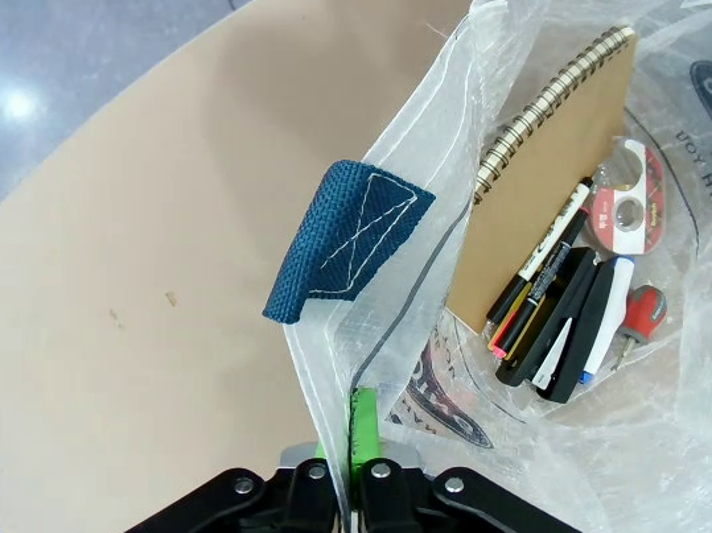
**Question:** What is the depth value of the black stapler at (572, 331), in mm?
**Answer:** 306 millimetres.

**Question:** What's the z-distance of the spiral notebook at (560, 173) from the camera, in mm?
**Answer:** 263 millimetres.

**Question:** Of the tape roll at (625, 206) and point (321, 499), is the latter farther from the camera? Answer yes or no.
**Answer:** No.

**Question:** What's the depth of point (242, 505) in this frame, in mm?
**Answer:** 87 millimetres.

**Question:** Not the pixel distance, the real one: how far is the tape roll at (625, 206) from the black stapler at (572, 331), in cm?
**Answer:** 9.9 centimetres.

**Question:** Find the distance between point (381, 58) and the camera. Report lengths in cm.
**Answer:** 37.3 centimetres.

